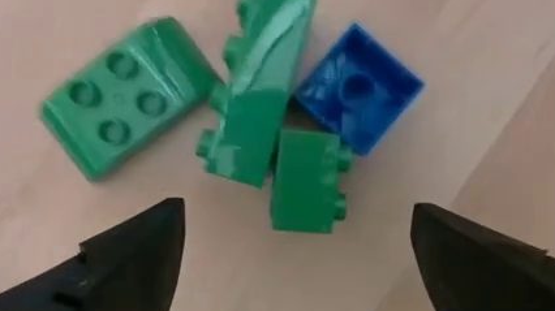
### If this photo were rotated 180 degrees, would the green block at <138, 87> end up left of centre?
no

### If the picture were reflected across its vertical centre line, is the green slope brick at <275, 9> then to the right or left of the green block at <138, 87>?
left

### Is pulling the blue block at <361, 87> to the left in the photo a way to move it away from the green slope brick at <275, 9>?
no

